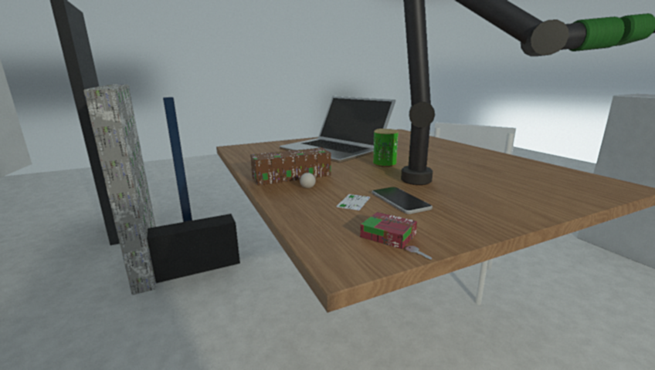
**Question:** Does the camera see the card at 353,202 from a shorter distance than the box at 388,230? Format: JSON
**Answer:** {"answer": false}

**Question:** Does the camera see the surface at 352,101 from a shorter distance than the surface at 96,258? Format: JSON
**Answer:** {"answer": true}

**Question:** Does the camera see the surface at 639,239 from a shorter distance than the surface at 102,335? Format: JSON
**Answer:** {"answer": false}

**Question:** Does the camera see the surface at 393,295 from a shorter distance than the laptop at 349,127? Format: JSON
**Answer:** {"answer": false}

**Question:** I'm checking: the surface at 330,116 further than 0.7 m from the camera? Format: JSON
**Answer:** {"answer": true}

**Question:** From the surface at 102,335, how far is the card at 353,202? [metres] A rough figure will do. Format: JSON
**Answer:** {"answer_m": 1.5}

